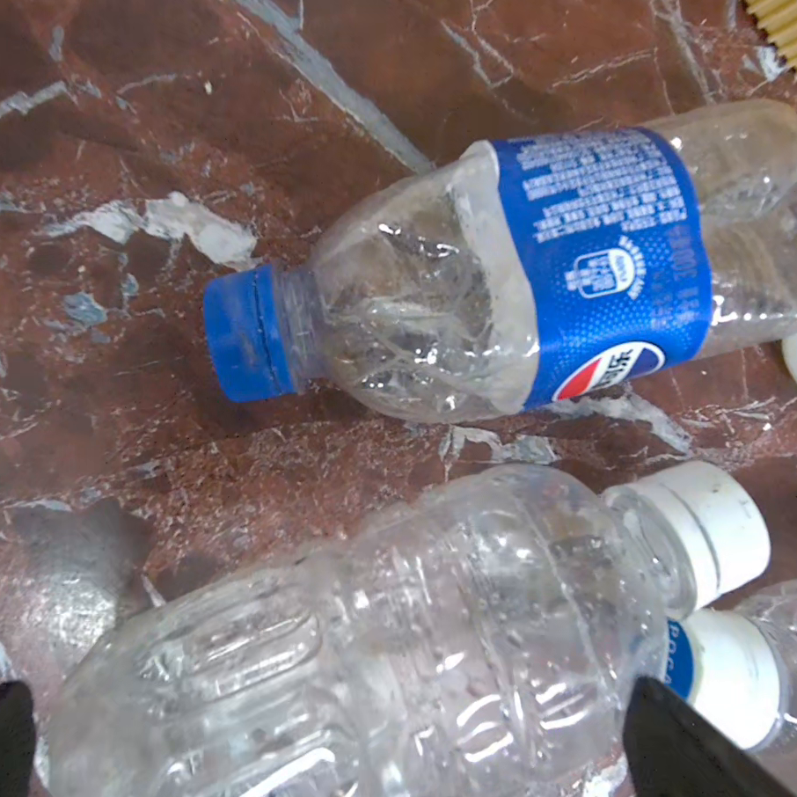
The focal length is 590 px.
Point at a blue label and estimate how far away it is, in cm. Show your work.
Position in the image: (596, 193)
Opposite edges: (525, 272), (703, 250)
Apparent size = √((703 − 525)² + (272 − 250)²) = 179 px
True size ≈ 4.0 cm
Distance from the camera = focal length × true size ÷ apparent size = 590 × 4.0 ÷ 179 = 13.2 cm
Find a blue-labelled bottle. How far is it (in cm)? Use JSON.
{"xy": [573, 262], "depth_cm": 13.0}
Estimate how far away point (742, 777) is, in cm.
7.1
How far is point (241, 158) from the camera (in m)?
0.163
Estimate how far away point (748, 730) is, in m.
0.146
